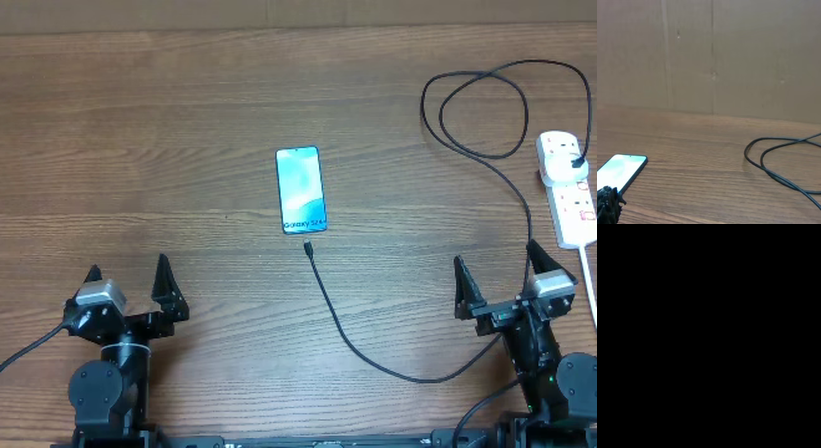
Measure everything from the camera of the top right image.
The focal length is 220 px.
- How far left/right must the TCP travel to sit in line with the phone located at [610, 175] in cm? Count right as positive.
= -21.1
- would 10 cm of forward travel leave the gripper short of the phone located at [610, 175]
Return a boolean.
= true
